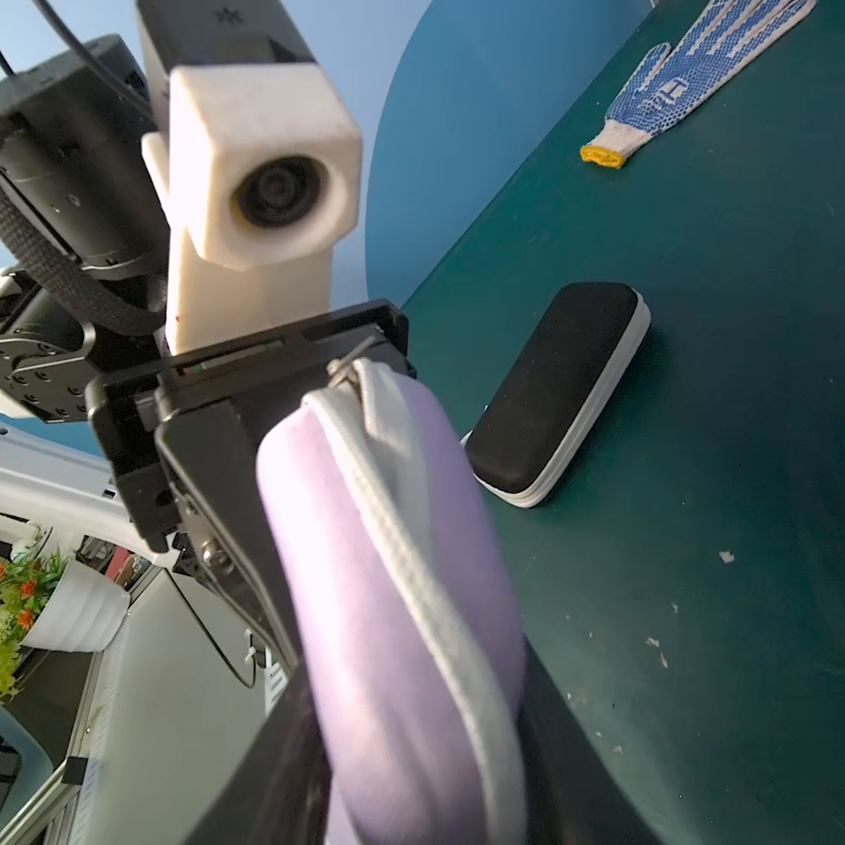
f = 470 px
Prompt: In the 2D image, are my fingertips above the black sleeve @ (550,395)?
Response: no

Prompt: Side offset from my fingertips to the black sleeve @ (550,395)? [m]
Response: right: 0.104 metres

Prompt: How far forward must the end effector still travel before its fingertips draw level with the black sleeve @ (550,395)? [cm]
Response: 25.3 centimetres

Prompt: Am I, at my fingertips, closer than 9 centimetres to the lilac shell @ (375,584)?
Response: yes

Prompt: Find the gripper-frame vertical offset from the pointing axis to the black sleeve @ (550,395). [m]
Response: down: 0.065 metres

